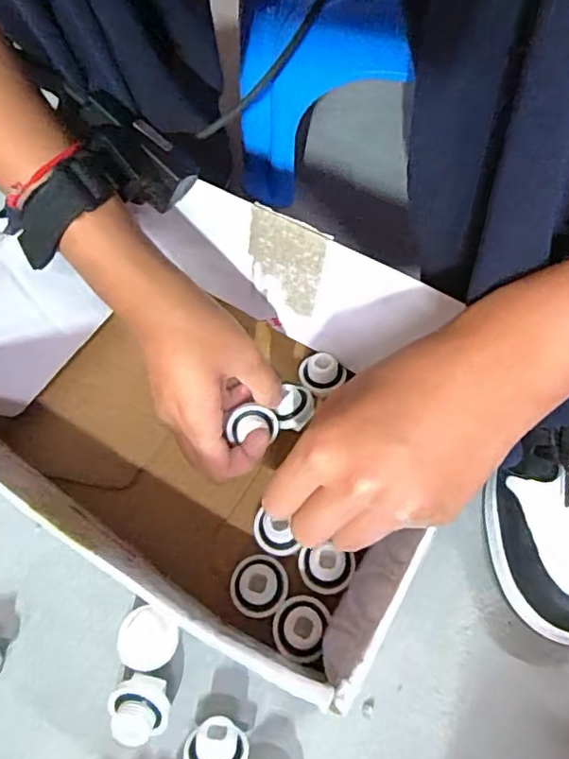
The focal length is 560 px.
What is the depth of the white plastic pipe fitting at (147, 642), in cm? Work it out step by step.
Edges: (147, 604), (147, 673)
True size: about 3.9 cm
Size in pixels = 673 - 604 = 69 px
Depth = focal length * true size / size in pixels = 560 * 3.9 / 69 = 31.7 cm
